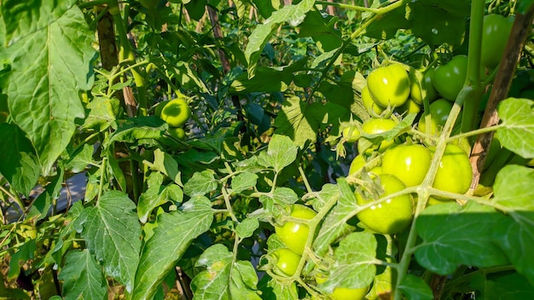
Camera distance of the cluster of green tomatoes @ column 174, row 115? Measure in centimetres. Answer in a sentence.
The image puts the cluster of green tomatoes @ column 174, row 115 at a depth of 98.8 centimetres.

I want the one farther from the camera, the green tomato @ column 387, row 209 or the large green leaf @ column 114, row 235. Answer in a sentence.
Of the pair the green tomato @ column 387, row 209 and the large green leaf @ column 114, row 235, the one farther out is the large green leaf.

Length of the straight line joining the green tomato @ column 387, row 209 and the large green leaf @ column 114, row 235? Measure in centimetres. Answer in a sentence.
Going straight from the green tomato @ column 387, row 209 to the large green leaf @ column 114, row 235 covers 35.3 centimetres.

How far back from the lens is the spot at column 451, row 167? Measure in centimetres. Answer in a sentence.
The camera sees the spot at column 451, row 167 at a depth of 60.0 centimetres.

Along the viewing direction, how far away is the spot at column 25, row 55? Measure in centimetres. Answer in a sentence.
The camera is separated from the spot at column 25, row 55 by 55.6 centimetres.

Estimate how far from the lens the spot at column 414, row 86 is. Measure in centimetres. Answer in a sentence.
In camera coordinates, the spot at column 414, row 86 has a depth of 76.7 centimetres.

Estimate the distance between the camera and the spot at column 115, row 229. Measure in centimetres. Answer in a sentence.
Seen from the camera, the spot at column 115, row 229 lies at a depth of 76.2 centimetres.

